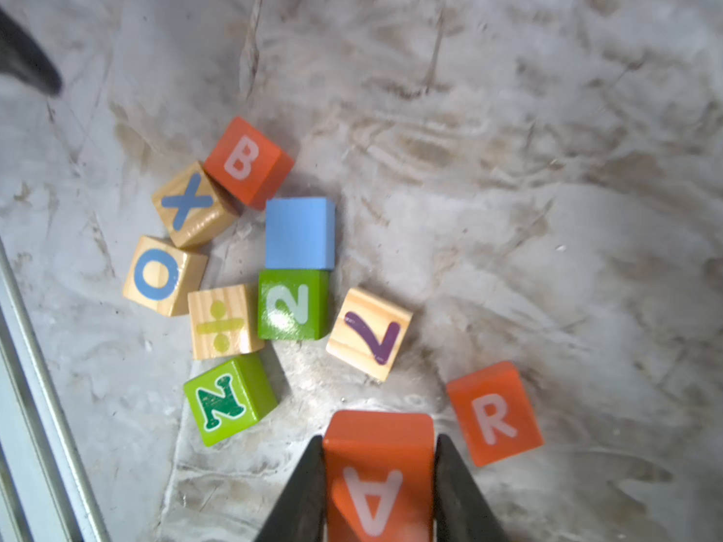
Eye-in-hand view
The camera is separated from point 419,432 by 3.4 inches.
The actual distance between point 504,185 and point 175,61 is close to 7.2 inches.
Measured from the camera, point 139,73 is 7.3 inches away.
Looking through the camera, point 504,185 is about 5.7 inches away.
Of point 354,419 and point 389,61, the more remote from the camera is point 389,61.
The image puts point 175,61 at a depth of 7.1 inches.
